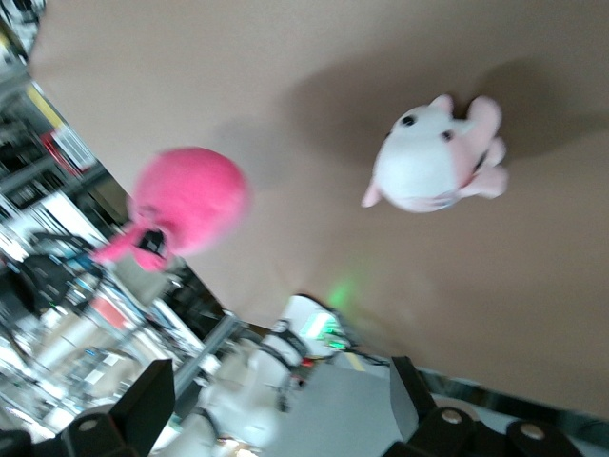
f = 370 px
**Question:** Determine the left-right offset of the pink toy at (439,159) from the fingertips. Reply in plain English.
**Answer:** To be in line with the pink toy at (439,159), the fingertips should slide 5.7in right.

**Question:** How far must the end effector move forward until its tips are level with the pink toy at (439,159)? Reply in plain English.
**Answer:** The axial distance from the jaws to the pink toy at (439,159) is 8.5in.

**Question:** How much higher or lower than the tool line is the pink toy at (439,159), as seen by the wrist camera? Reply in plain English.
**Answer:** The up/down offset of the pink toy at (439,159) from the tool axis, in the gripper's frame, is 4.2in up.

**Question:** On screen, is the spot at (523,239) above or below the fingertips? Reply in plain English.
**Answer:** The spot at (523,239) appears above the fingertips in the image.

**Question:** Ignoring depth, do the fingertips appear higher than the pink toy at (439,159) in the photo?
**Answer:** No.

